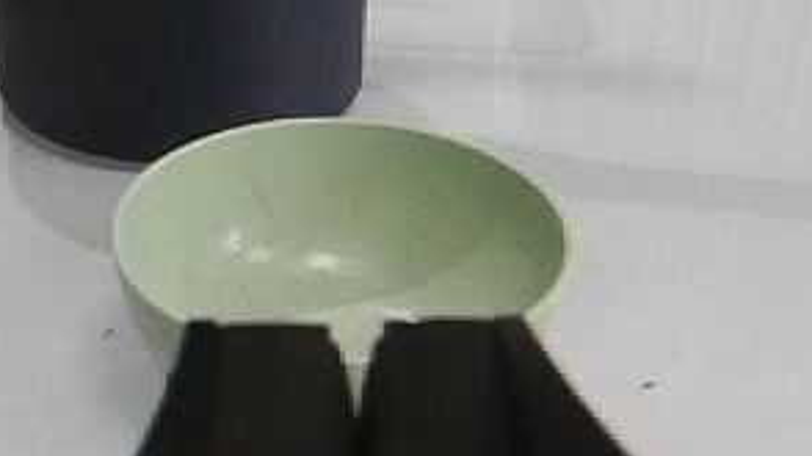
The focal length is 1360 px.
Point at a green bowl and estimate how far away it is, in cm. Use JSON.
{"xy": [346, 230], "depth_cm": 46.5}
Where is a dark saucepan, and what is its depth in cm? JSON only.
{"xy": [180, 4], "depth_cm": 51.5}
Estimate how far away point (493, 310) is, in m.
0.426
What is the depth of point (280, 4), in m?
0.533
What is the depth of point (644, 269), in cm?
49.1
